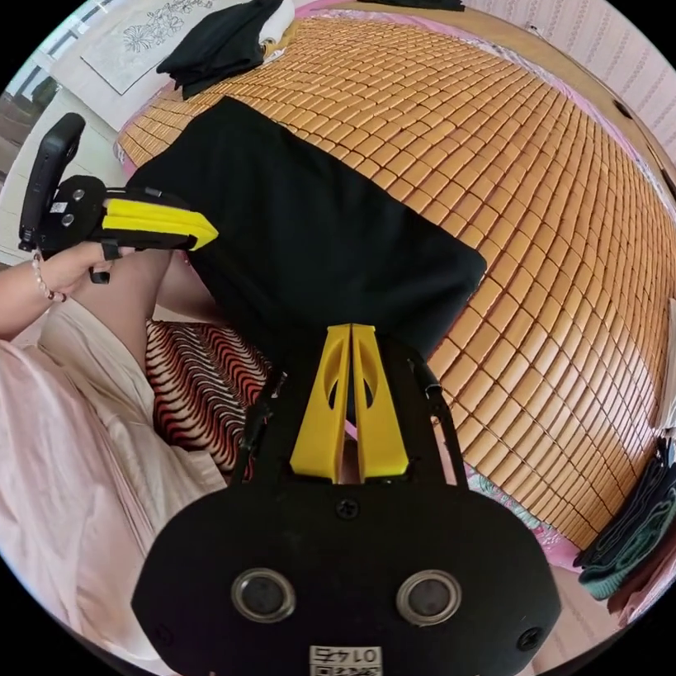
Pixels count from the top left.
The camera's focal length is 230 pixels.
**Question:** Is pixel (495, 332) nearer than 400 mm to the camera or not?
**Answer:** yes

**Question:** What's the as-the-crow-flies distance from pixel (536, 229) to pixel (531, 218) (millimeters)? Digits only.
**Answer:** 16

**Question:** I want to know how far pixel (523, 320) is from the camera. Give it in millimeters. Digits only.
**Answer:** 191

**Question:** What depth would a depth sensor at the camera report for pixel (531, 218) (millimeters)? Digits only.
**Answer:** 192

**Question:** Does the gap between the lens and pixel (347, 531) exceed 70 mm?
**Answer:** no

**Question:** So how far away from us is pixel (536, 229) in this picture (millimeters)? Digits only.
**Answer:** 191

**Question:** Need to know the nearer one: pixel (414, 448) or pixel (500, 190).
**Answer:** pixel (414, 448)

